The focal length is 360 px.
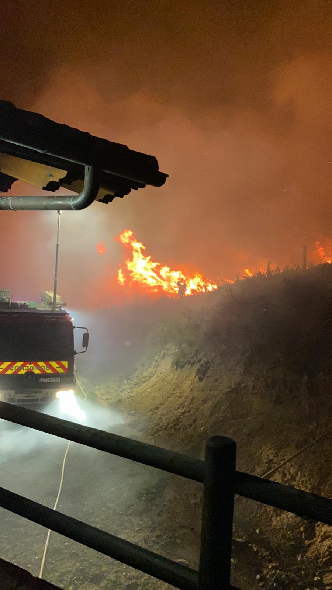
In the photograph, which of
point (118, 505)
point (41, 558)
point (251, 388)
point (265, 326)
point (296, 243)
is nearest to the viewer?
point (41, 558)

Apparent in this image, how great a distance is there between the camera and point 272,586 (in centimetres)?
410

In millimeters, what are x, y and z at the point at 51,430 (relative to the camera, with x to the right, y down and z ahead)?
(-625, 737, 1939)

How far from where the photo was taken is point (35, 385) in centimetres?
873

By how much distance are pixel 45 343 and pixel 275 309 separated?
679cm

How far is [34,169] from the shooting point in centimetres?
328

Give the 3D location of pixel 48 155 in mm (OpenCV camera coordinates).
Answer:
(-959, -1141, 2912)

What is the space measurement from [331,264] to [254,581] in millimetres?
14222

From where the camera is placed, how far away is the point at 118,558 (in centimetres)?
182

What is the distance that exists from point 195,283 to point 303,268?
43.3ft

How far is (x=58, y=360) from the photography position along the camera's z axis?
29.3ft

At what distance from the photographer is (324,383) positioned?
7461mm

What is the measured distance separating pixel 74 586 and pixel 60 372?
5379mm

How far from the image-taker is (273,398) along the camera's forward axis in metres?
7.91

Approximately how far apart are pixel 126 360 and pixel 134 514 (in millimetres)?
12771

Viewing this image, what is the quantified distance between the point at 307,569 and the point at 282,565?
12.0 inches

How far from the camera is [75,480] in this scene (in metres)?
6.45

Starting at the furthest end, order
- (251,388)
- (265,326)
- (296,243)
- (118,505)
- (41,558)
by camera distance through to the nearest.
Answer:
1. (296,243)
2. (265,326)
3. (251,388)
4. (118,505)
5. (41,558)

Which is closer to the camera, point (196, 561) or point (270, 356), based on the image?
point (196, 561)

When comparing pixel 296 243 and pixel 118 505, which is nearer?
pixel 118 505

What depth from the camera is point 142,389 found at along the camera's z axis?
1262 centimetres

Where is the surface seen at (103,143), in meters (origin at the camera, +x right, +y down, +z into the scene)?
(-0.51, -1.23, 2.89)

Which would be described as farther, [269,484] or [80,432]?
[80,432]
